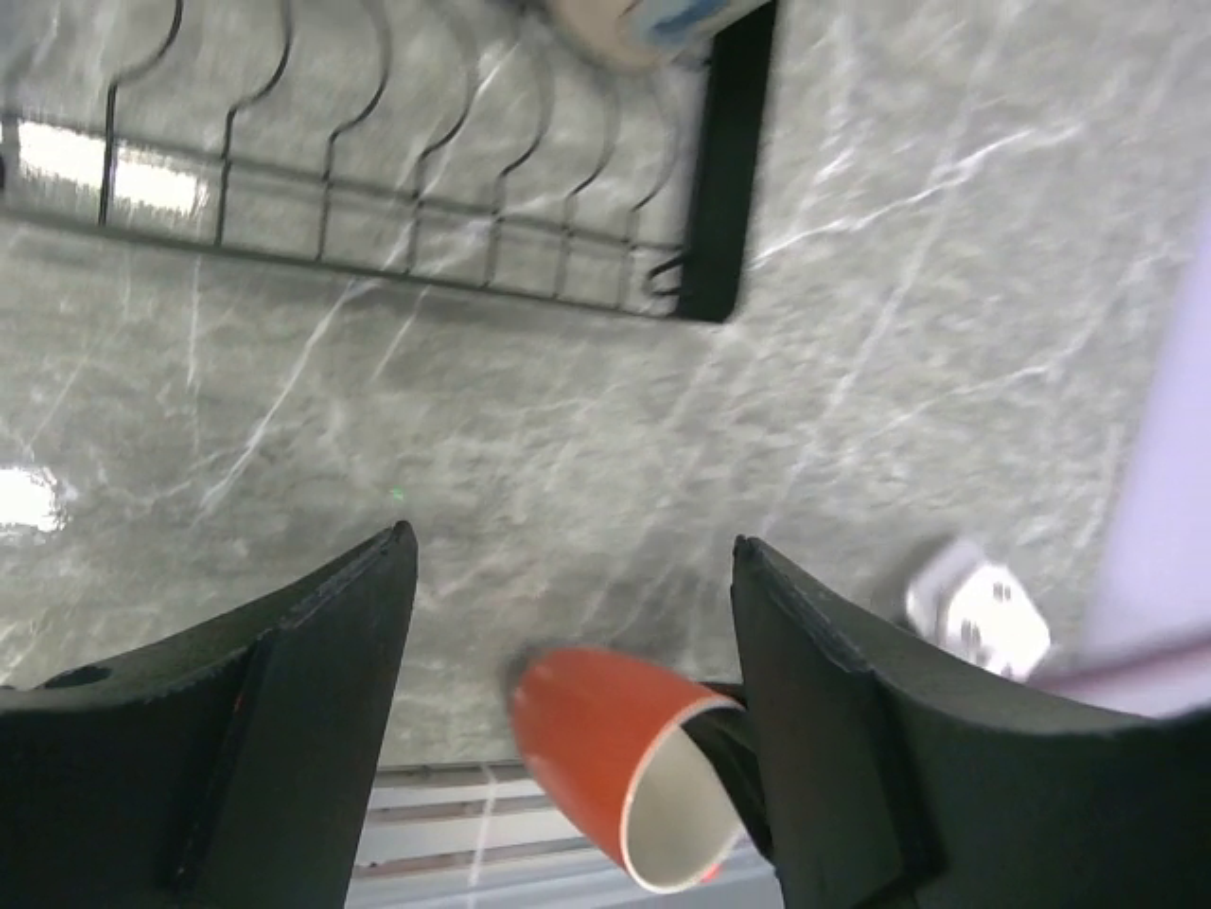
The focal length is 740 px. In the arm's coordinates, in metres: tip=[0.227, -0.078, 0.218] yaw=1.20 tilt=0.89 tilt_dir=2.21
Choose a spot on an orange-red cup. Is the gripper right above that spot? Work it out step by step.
Orange-red cup: pixel (598, 714)
Spot straight below the gripper: (329, 431)
Offset right in the image ≈ 0.086 m
Offset up in the image ≈ -0.119 m
Image right, in the arm's axes = (cos(yaw), sin(yaw)) = (cos(1.20), sin(1.20)) = (0.362, 0.932)
Image up, in the arm's axes = (-sin(yaw), cos(yaw)) = (-0.932, 0.362)
Move = offset right × image right + offset up × image up = 0.086 × (0.362, 0.932) + (-0.119) × (-0.932, 0.362) = (0.142, 0.037) m
Target = tip + move = (0.227, -0.078) + (0.142, 0.037) = (0.369, -0.041) m
Length of the move = √(0.142² + 0.037²) = 0.147 m
Lined up (within 0.02 m)? 0.147 ≥ 0.02, so no
